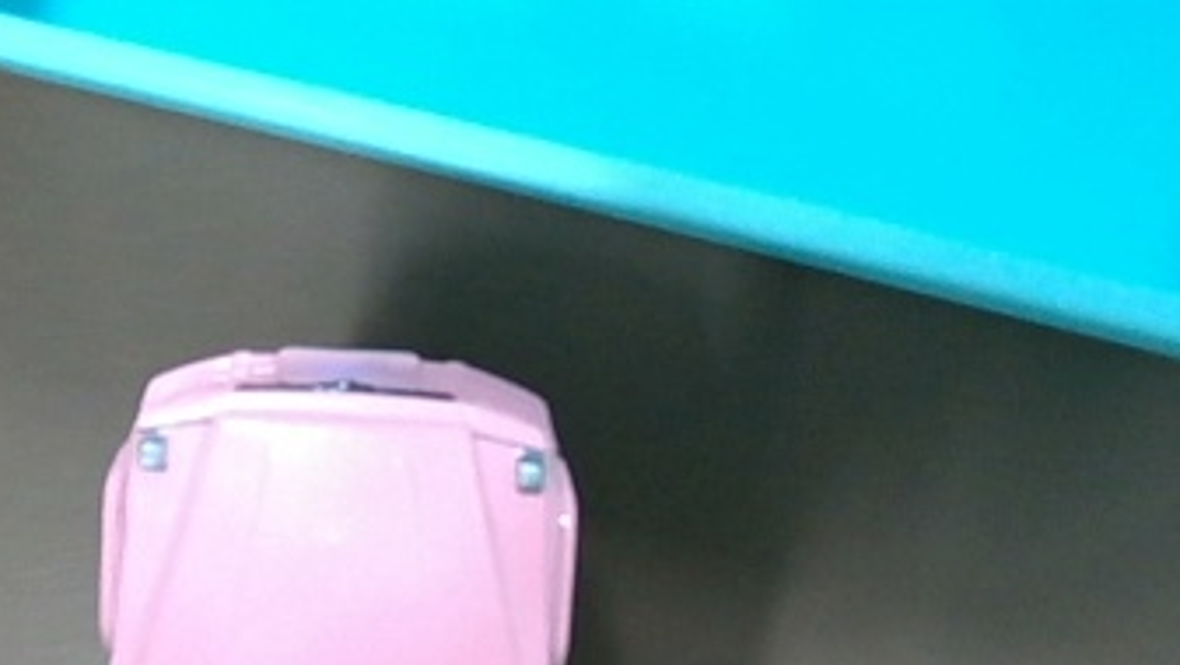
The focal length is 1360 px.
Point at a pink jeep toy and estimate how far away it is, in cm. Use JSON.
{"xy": [337, 572], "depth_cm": 13.9}
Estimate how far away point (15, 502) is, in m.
0.209
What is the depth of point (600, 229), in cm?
19.5
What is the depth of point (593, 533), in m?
0.199
